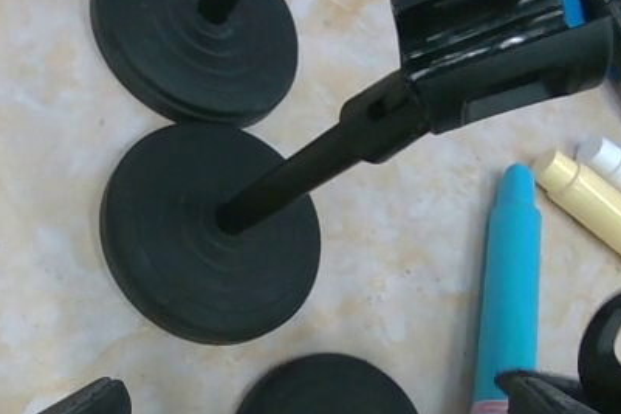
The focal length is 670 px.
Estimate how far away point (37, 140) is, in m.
0.304
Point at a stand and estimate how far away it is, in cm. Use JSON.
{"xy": [192, 30], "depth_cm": 33.7}
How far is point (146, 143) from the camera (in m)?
0.314
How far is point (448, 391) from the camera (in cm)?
39.0
